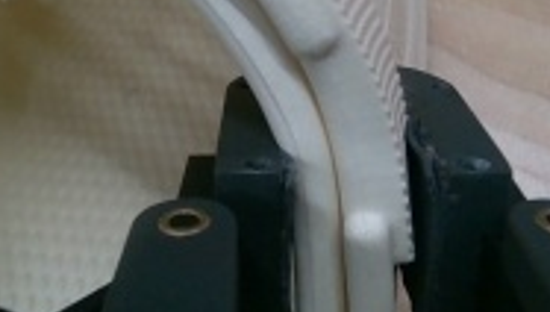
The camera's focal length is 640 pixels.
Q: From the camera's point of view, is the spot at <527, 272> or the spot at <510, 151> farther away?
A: spot at <510, 151>
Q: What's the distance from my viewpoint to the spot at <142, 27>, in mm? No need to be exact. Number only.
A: 175
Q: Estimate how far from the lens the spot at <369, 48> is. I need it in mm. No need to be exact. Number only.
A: 77
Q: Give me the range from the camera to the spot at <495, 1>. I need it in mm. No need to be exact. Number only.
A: 167
